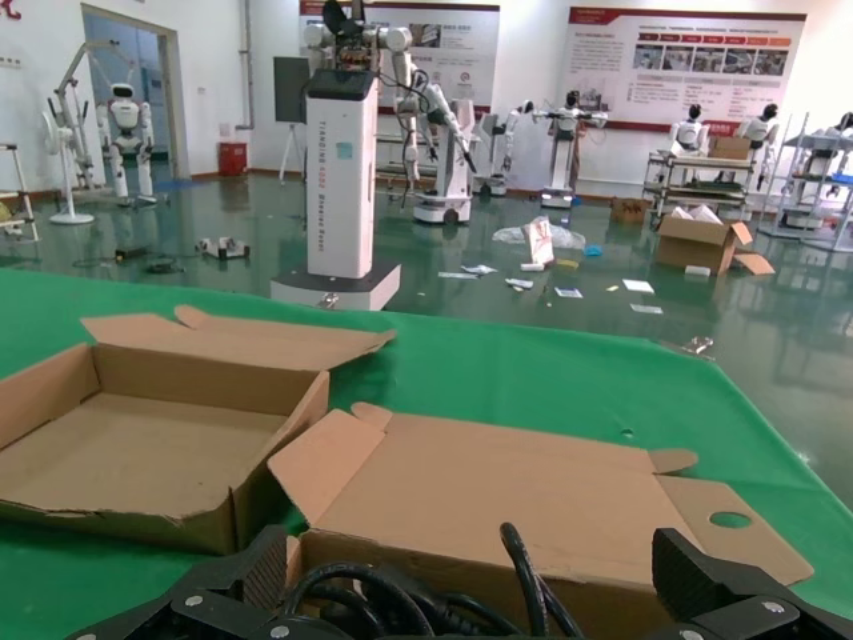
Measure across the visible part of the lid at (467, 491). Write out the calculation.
Real size ≈ 32.8 cm
Edge pixels: (268, 463), (779, 536)
Apparent size = √((779 - 268)² + (536 - 463)²) = 516 px
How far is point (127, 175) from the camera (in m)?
5.74
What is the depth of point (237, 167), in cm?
689.0
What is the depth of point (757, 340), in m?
3.02
